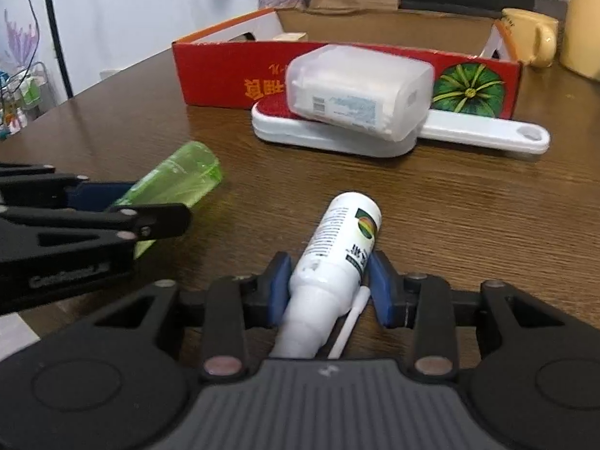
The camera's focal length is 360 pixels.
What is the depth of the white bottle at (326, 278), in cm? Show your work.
True span ≈ 2.5 cm
Endpoints: (295, 265), (357, 292)
Span in the image = √((357 − 295)² + (292 − 265)²) = 68 px
Depth = focal length × true span ÷ span in the image = 360 × 2.5 ÷ 68 = 13.2 cm
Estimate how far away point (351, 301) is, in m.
0.131
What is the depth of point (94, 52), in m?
1.172
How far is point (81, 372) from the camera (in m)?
0.044
